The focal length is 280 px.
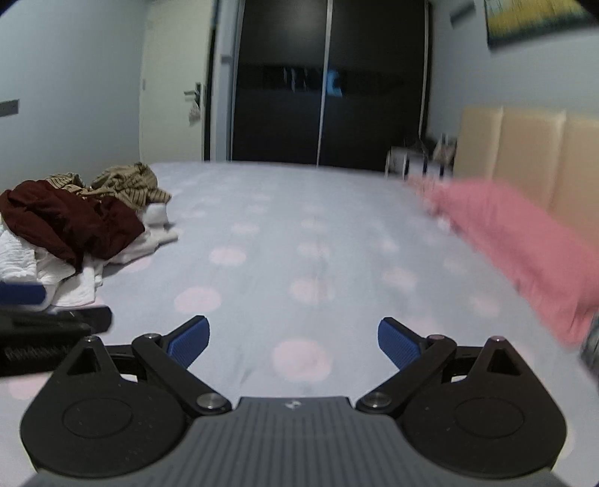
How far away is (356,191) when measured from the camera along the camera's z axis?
1098 mm

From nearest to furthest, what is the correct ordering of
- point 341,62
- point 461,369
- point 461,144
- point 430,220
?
point 461,369 → point 430,220 → point 461,144 → point 341,62

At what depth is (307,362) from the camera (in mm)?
310

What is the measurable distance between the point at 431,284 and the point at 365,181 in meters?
0.916

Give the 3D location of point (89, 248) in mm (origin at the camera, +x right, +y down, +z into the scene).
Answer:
(-351, -8, 385)

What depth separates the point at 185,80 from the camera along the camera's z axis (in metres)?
2.022

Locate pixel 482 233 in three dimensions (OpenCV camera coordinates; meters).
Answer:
(0.537, -0.057, 0.678)

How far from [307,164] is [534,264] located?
215.8 centimetres

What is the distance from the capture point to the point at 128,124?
6.917 ft

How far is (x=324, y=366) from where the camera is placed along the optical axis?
0.998ft

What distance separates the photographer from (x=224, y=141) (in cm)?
234.1

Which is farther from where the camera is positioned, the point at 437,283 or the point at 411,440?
the point at 437,283

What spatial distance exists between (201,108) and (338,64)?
48.98 inches

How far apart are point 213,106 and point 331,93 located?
1.036 meters

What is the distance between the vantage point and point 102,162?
188.4 cm

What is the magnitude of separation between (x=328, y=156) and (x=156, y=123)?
1661 mm

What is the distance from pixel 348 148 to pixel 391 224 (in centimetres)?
177.8

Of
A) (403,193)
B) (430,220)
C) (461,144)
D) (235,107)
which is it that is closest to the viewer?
(430,220)

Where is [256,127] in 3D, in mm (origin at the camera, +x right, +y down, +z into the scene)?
(-350, -1122, 2327)

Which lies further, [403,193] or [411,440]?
[403,193]

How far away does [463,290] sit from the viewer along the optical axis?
47.0cm

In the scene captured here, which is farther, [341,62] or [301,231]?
[341,62]

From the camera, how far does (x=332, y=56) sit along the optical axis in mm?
1982
